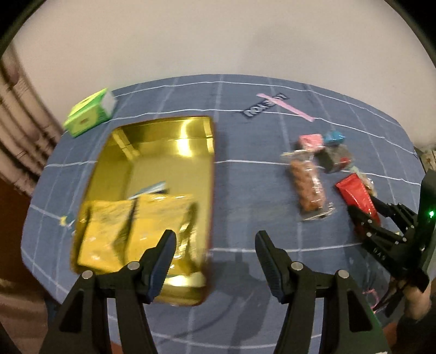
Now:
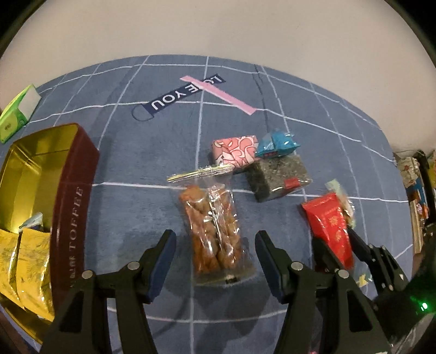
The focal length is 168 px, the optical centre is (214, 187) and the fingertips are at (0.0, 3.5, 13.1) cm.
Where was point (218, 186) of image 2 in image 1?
[309, 161]
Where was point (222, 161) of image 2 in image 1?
[306, 147]
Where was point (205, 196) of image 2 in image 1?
[304, 166]
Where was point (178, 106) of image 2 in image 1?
[265, 114]
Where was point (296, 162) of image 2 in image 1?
[345, 149]
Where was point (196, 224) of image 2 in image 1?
[302, 182]
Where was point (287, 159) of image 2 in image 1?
[340, 147]
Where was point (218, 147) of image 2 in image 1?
[302, 140]
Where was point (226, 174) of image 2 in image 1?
[311, 154]
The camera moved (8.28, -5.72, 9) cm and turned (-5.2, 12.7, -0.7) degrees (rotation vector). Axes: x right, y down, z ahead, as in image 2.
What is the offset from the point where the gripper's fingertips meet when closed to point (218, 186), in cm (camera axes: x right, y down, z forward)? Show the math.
In image 1: (309, 161)
Lens distortion: too large to triangulate
Depth ≈ 14.2 cm
Right of the camera = (x − centre x) × depth / focal length = (218 − 214) × 14.2 / 168 = 0.3 cm
Down from the camera = (y − centre y) × depth / focal length = (186 − 187) × 14.2 / 168 = -0.1 cm
From the fingertips = (right, down, depth) − fingertips = (0.3, -0.1, 14.2) − (0.0, 3.5, 13.1) = (0.3, -3.6, 1.1) cm
Between the fingers? no
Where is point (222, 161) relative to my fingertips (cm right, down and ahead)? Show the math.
In image 1: (306, 147)
Lens distortion: too large to triangulate
Depth ≈ 15.3 cm
Right of the camera = (x − centre x) × depth / focal length = (222 − 214) × 15.3 / 168 = 0.7 cm
Down from the camera = (y − centre y) × depth / focal length = (161 − 187) × 15.3 / 168 = -2.4 cm
From the fingertips = (right, down, depth) − fingertips = (0.7, -2.4, 15.3) − (0.0, 3.5, 13.1) = (0.7, -5.9, 2.2) cm
Between the fingers? no
